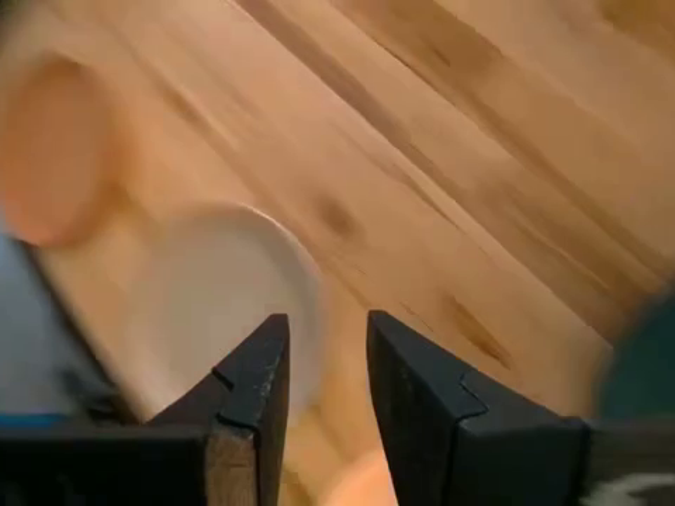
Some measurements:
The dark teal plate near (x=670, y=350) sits 0.252 m from the gripper's fingertips.
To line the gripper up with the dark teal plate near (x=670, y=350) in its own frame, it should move 0.204 m right and 0.083 m down.
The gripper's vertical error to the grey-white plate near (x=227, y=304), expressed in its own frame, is 0.115 m down.
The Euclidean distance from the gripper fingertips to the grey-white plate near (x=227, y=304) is 0.275 m.
